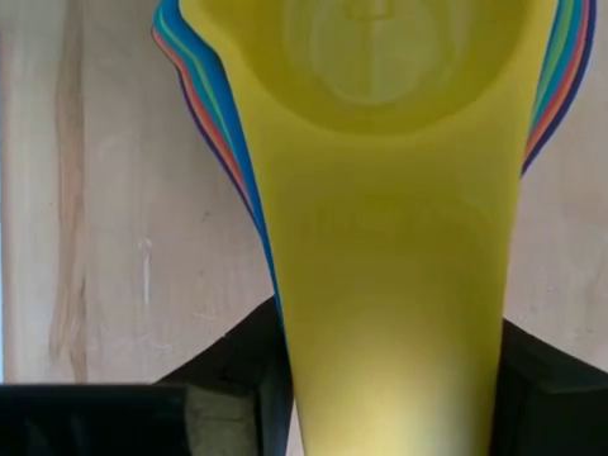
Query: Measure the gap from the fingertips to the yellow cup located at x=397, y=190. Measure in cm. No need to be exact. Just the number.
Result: 5
